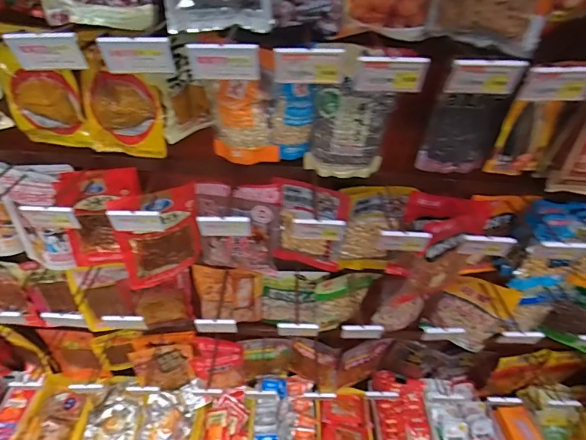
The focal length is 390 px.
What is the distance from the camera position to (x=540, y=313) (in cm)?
113.3

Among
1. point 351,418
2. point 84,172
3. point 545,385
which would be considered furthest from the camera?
point 545,385

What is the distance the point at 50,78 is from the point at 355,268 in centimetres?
75.7

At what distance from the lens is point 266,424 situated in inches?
49.34

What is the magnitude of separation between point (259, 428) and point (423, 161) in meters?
0.984

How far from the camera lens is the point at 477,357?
1243 millimetres

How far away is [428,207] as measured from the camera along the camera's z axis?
841mm

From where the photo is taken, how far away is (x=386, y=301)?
1.056 meters

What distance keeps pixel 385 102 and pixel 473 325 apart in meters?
0.749

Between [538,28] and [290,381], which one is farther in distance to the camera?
[290,381]

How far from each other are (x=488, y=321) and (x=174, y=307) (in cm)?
90.8

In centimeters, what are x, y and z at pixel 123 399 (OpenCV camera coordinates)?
(-54.4, 57.5, 124.7)

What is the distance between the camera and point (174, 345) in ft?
3.841

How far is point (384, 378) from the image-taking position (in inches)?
53.42

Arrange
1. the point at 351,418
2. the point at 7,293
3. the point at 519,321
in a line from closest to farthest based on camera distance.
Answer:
1. the point at 7,293
2. the point at 519,321
3. the point at 351,418

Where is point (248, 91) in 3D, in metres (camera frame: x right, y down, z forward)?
(-0.075, -0.217, 0.657)

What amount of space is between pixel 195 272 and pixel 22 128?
1.631ft

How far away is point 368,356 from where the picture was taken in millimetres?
1243

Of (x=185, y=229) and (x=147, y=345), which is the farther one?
(x=147, y=345)

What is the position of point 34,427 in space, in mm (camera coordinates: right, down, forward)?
(-790, 633, 1190)

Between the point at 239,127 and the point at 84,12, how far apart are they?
274 mm

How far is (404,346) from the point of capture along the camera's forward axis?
1258 mm
